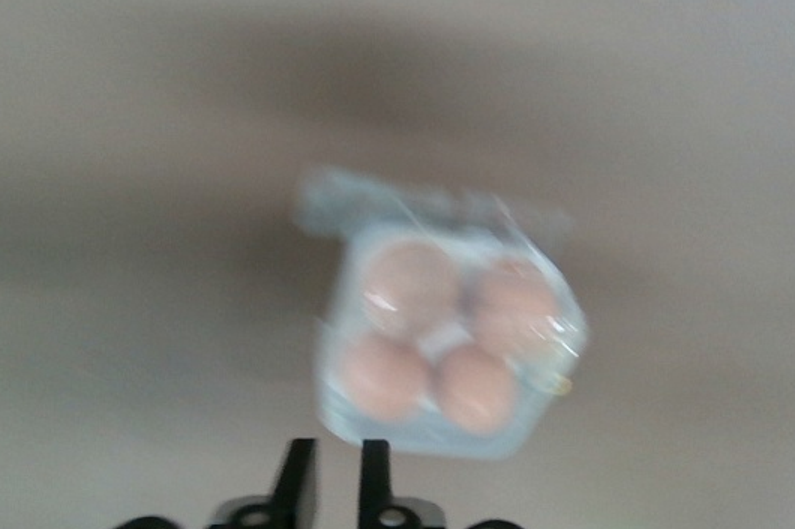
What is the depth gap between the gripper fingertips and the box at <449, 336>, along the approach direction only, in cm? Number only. 12.3
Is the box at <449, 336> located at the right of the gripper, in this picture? yes
